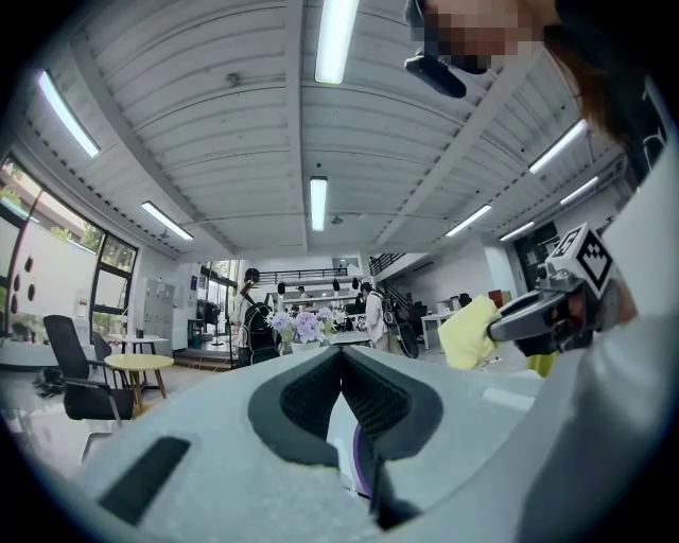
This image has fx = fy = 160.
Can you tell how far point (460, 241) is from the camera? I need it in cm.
425.8 centimeters or so.

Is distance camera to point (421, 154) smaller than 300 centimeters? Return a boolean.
True

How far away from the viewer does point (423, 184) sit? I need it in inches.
The camera is 89.5 inches from point (423, 184).

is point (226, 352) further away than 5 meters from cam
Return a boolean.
False

